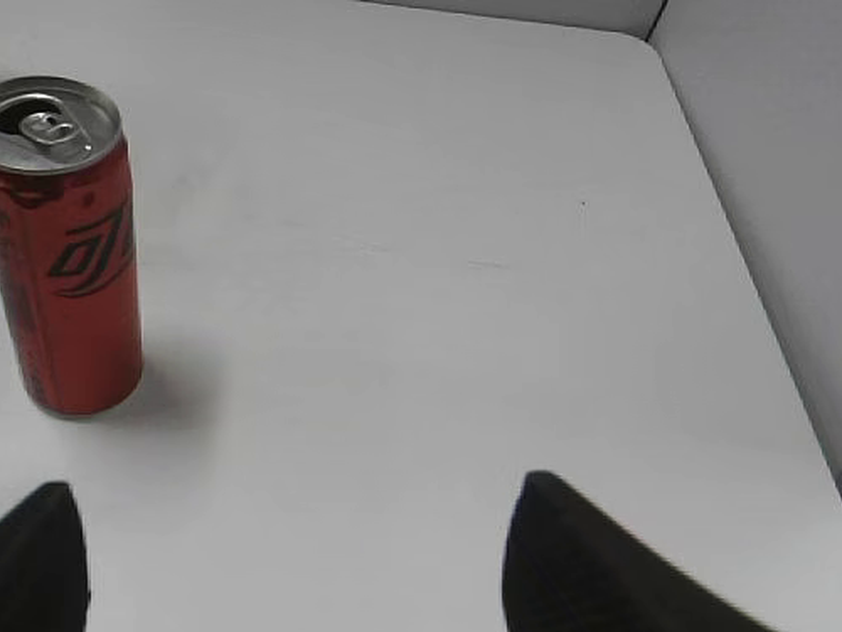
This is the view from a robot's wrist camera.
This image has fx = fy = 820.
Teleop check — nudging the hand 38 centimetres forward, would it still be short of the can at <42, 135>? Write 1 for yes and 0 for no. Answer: 0
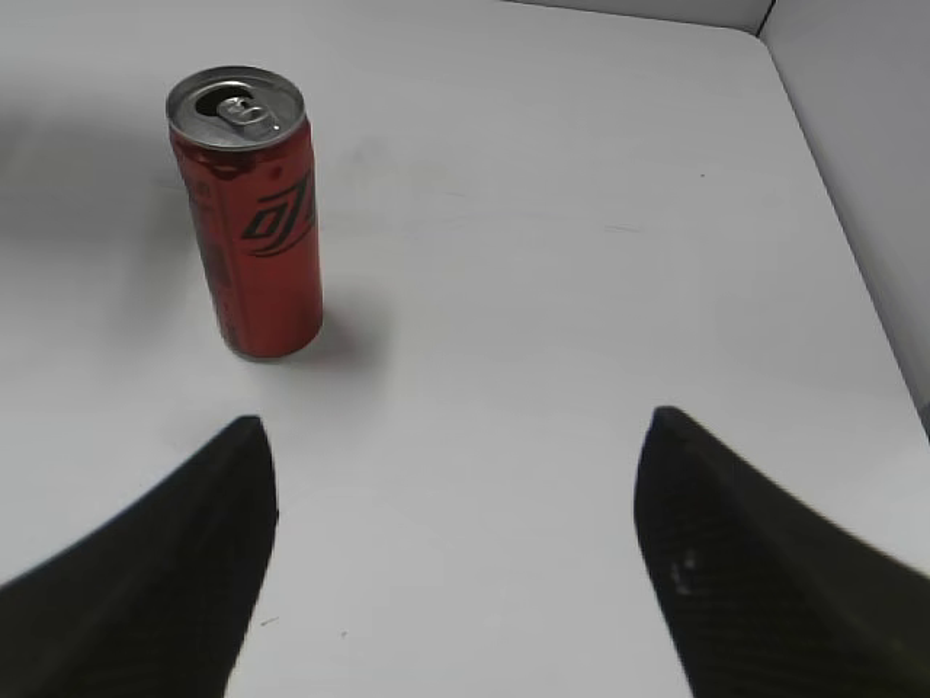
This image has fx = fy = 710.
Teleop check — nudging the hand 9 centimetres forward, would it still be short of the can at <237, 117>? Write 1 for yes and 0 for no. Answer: 1
